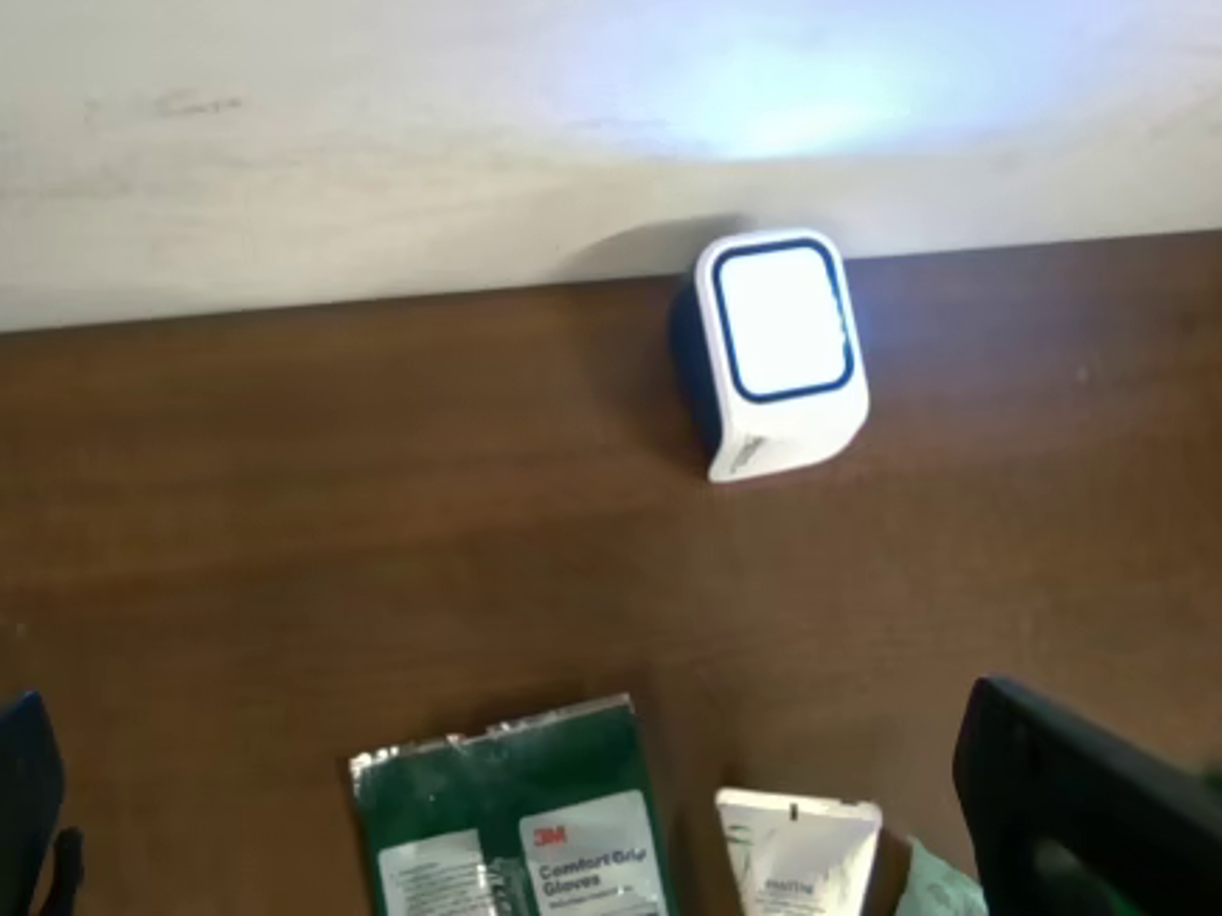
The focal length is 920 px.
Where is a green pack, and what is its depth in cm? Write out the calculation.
Position in the image: (507, 813)
Opposite edges: (369, 860), (653, 804)
Span in the image = √((653 − 369)² + (860 − 804)²) = 289 px
True span ≈ 13.9 cm
Distance = focal length × true span ÷ span in the image = 920 × 13.9 ÷ 289 = 44.2 cm
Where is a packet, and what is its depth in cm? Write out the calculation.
Position in the image: (802, 841)
Opposite edges: (731, 852), (875, 852)
Span in the image = 875 − 731 = 144 px
True span ≈ 6.5 cm
Distance = focal length × true span ÷ span in the image = 920 × 6.5 ÷ 144 = 41.5 cm
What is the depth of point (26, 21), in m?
0.337
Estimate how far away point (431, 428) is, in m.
0.534
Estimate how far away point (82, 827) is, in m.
0.431
